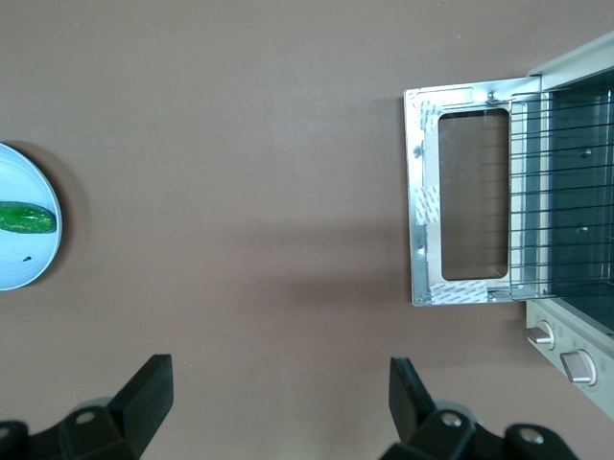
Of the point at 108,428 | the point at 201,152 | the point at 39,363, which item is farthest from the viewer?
the point at 39,363

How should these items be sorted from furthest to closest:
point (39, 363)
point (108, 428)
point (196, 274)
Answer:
point (39, 363) → point (196, 274) → point (108, 428)

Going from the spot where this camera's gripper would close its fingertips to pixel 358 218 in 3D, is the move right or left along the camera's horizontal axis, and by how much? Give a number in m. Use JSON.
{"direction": "right", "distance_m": 0.077}

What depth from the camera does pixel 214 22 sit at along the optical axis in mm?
494

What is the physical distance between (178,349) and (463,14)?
0.633 meters

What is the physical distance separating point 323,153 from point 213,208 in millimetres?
178

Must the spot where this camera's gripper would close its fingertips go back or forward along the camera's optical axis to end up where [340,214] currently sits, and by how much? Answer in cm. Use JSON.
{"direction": "forward", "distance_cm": 37.9}

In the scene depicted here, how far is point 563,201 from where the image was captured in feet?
1.563

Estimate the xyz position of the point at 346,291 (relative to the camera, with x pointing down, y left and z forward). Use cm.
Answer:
(9.2, -5.3, 55.4)

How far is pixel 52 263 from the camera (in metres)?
0.568

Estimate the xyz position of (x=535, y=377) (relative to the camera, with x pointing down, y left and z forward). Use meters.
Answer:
(0.226, -0.346, 0.564)

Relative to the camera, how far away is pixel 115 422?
103 millimetres

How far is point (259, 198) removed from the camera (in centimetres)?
53.4

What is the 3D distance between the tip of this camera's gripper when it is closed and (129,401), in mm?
65

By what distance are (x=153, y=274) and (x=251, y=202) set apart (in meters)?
0.190

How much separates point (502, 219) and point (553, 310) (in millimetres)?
137

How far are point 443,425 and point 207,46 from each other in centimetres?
53.6

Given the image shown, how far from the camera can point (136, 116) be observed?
0.522 m

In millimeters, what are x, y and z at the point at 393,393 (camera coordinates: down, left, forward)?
(58, -29, 131)

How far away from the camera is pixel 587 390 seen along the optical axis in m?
0.385

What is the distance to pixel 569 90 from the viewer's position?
0.437m

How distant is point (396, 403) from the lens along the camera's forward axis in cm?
12.4

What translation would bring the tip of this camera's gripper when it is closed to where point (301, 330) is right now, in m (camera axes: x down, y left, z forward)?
(0.100, 0.005, 0.413)

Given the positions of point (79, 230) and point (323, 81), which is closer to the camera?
point (323, 81)

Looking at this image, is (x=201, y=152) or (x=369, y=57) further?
(x=201, y=152)

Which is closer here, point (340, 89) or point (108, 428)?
point (108, 428)

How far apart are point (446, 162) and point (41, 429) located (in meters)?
0.789
